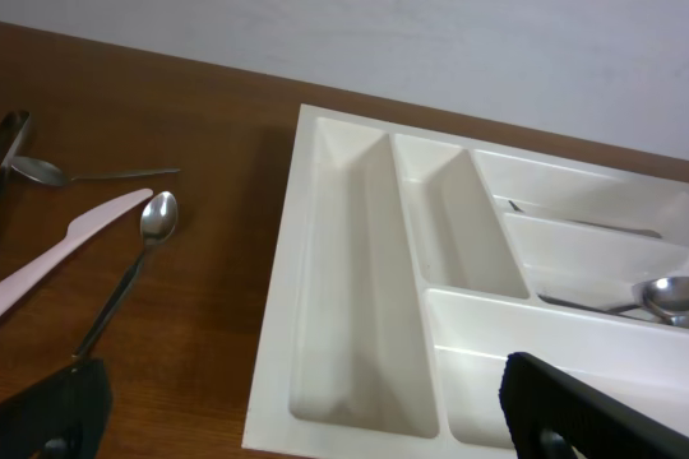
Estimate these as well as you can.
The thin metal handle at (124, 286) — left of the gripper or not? Yes
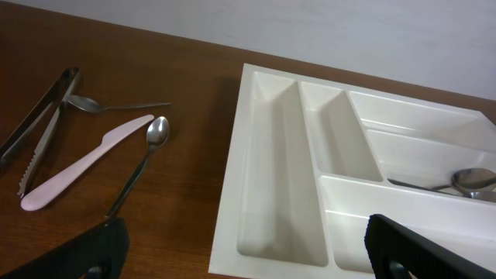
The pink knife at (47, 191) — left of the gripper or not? Yes
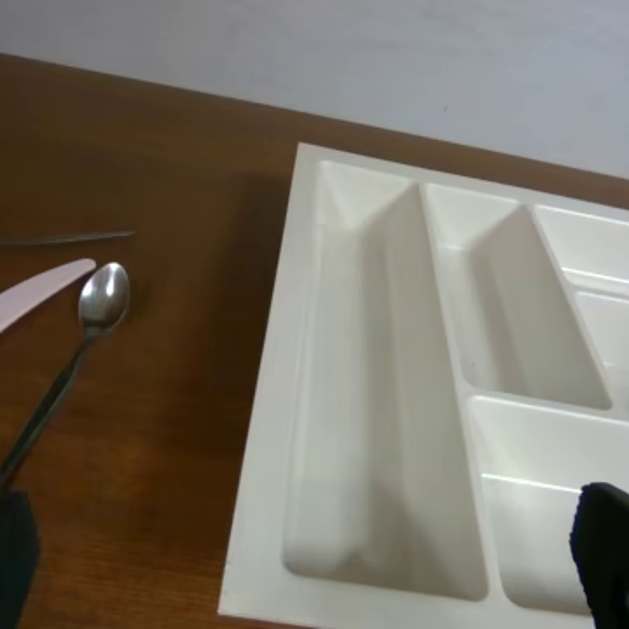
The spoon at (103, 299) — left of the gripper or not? Yes
